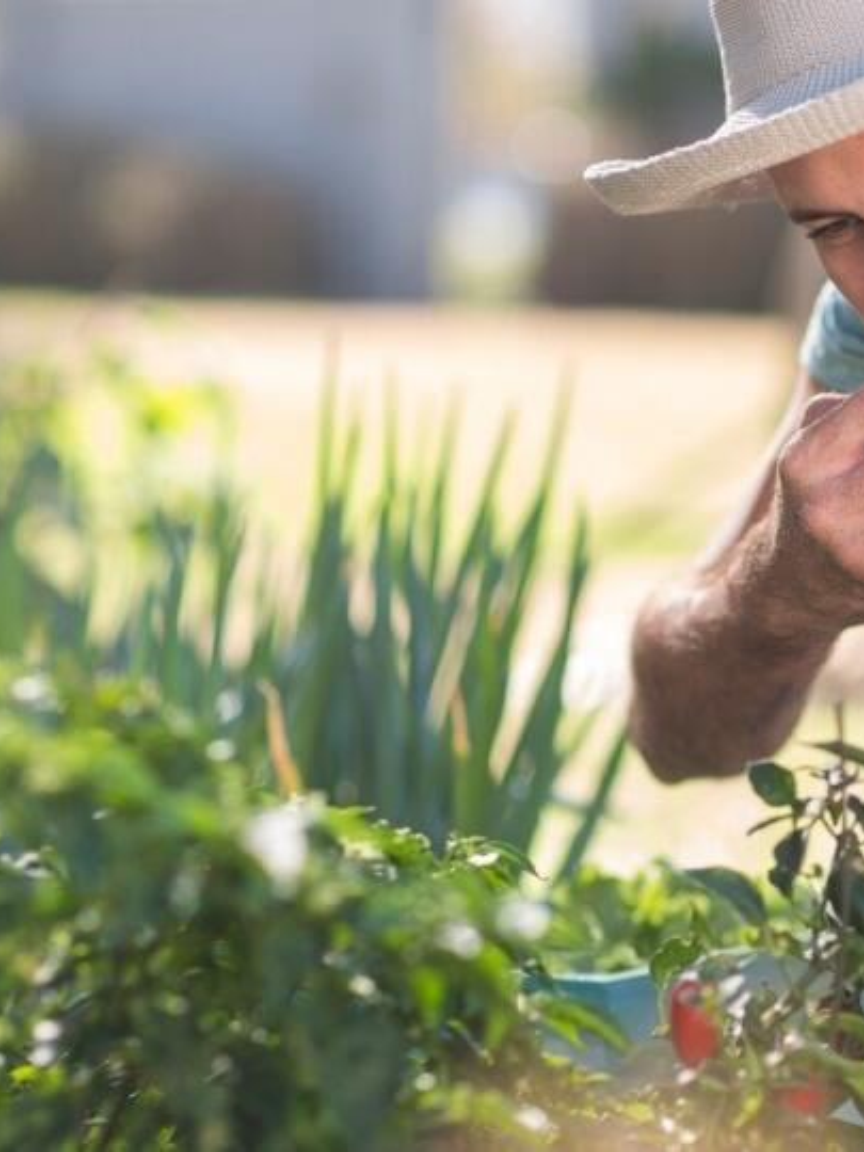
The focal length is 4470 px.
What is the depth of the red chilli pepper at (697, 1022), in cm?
186.1
